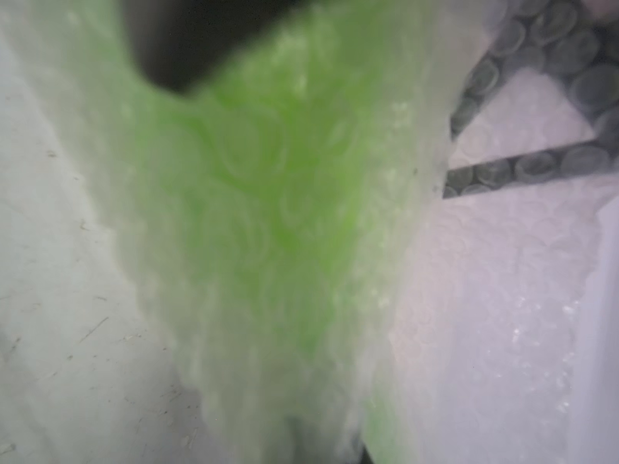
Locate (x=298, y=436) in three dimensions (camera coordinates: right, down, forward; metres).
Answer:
(-0.003, 0.045, 0.063)

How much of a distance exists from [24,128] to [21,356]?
0.264ft

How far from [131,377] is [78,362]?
24 millimetres

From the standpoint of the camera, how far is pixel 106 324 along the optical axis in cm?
12.1

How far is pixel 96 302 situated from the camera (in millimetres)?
117

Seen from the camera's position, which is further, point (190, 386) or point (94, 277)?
point (190, 386)

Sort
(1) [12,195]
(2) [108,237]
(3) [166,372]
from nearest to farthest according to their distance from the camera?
1. (1) [12,195]
2. (2) [108,237]
3. (3) [166,372]

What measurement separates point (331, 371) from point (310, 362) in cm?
3.2

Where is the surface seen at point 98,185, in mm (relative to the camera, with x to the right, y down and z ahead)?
(-88, -18, 110)

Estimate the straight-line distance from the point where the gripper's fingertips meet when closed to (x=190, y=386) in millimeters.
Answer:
95

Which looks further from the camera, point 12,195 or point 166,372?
point 166,372

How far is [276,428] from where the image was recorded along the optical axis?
6.72 inches

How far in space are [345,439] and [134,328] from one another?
0.377ft

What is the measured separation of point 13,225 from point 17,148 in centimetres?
2.6

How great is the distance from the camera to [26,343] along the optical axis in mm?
104

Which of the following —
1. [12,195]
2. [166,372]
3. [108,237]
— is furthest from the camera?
[166,372]

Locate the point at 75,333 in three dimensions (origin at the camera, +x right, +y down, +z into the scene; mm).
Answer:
(-99, 40, 114)

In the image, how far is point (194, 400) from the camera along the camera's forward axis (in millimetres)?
157

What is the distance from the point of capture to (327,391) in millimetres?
195

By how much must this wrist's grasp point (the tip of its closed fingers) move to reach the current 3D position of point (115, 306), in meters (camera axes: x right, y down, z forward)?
(-0.092, -0.017, 0.026)

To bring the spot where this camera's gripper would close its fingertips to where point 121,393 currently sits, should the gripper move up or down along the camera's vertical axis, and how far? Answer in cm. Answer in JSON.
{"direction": "down", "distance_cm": 2.4}

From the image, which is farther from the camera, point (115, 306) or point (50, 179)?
point (115, 306)

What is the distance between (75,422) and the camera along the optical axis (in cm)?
11.9

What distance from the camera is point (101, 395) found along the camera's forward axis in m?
0.124

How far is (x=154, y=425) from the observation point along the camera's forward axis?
5.65 inches

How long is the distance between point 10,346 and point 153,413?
0.231ft
